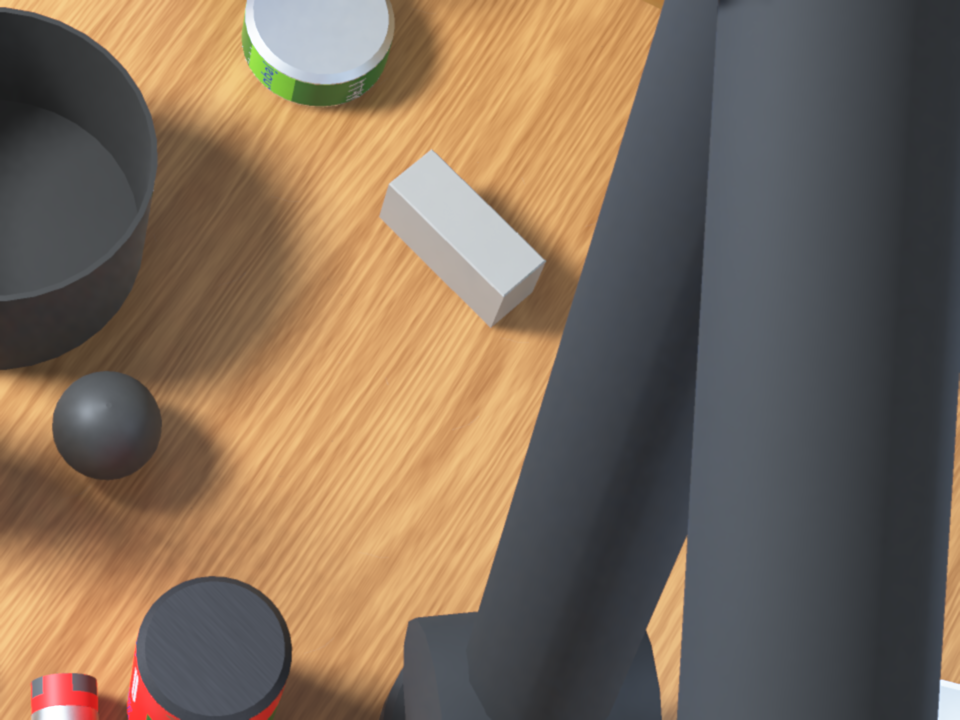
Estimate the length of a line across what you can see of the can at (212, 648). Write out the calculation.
Physical size ≈ 7.3 cm
Edge pixels: (135, 648), (291, 648)
Size in pixels = 291 - 135 = 156 px
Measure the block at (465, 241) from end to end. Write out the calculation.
Physical size ≈ 9.7 cm
Edge pixels: (399, 175), (523, 299)
Size in pixels = √((523 - 399)² + (299 - 175)²) = 175 px
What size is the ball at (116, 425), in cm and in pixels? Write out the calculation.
Physical size ≈ 5.6 cm
Edge pixels: (52, 425), (161, 425)
Size in pixels = 161 - 52 = 109 px
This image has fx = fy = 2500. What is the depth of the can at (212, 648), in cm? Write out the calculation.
Depth = focal length × physical size / size in pixels = 2500 × 7.3 / 156 = 117.0 cm
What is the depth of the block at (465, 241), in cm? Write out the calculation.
Depth = focal length × physical size / size in pixels = 2500 × 9.7 / 175 = 138.6 cm
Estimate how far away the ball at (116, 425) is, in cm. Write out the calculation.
Depth = focal length × physical size / size in pixels = 2500 × 5.6 / 109 = 128.4 cm
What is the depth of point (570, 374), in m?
0.937
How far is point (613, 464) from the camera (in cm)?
95.1
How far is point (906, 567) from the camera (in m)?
0.691
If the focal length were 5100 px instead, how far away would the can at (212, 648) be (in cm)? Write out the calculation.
Depth = focal length × physical size / size in pixels = 5100 × 7.3 / 156 = 238.7 cm
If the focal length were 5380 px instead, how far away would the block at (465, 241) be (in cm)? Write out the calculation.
Depth = focal length × physical size / size in pixels = 5380 × 9.7 / 175 = 298.2 cm
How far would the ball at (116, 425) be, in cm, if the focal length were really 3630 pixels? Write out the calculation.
Depth = focal length × physical size / size in pixels = 3630 × 5.6 / 109 = 186.5 cm
